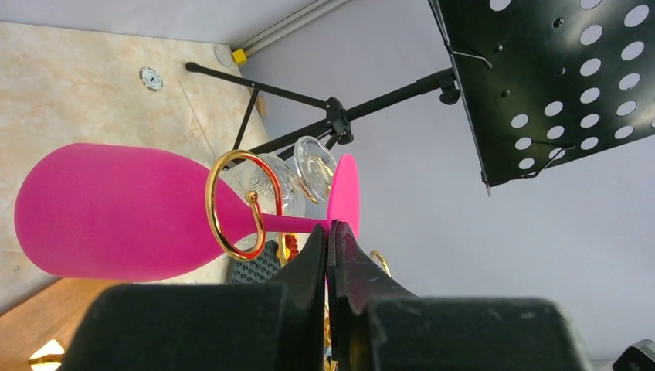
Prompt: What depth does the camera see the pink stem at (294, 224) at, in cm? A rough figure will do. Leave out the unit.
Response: 16

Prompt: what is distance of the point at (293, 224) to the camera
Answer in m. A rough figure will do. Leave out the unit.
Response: 0.16

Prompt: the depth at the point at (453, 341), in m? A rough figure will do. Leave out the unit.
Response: 0.03

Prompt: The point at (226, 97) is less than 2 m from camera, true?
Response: yes

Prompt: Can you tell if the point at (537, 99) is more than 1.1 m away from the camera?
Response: no

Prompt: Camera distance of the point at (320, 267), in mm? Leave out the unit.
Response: 93

